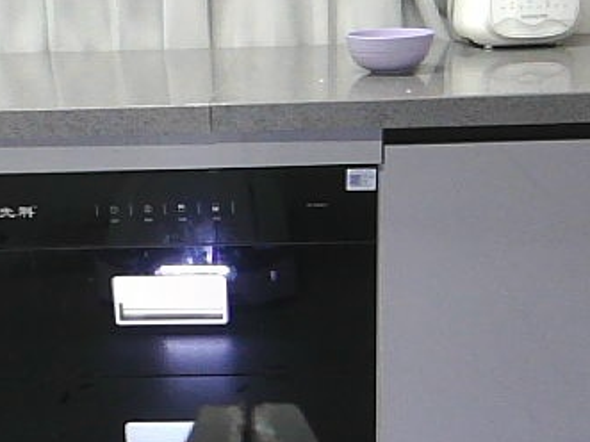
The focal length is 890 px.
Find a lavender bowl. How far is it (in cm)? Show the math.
Location: (384, 50)
Endpoints: (350, 51), (428, 51)
Size in pixels = 428 − 350 = 78 px
Real size ≈ 11.4 cm
Depth = focal length × real size ÷ size in pixels = 890 × 11.4 ÷ 78 = 130.1 cm
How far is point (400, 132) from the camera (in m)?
1.18
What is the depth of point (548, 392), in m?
1.30
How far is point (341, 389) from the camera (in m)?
1.32
